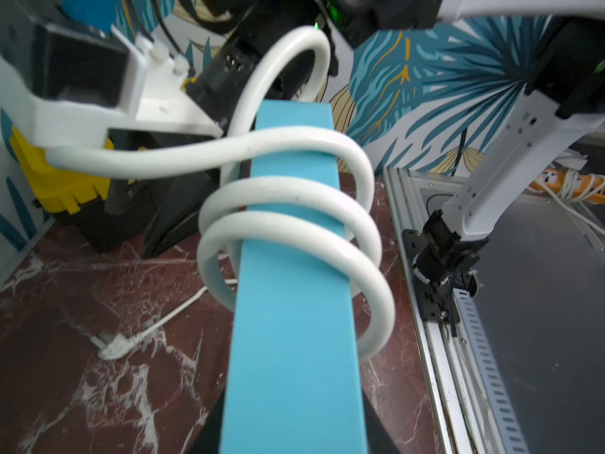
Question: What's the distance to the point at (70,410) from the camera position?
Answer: 32.0 cm.

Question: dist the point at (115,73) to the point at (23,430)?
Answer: 45.1 cm.

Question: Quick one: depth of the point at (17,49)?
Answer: 8.1 cm.

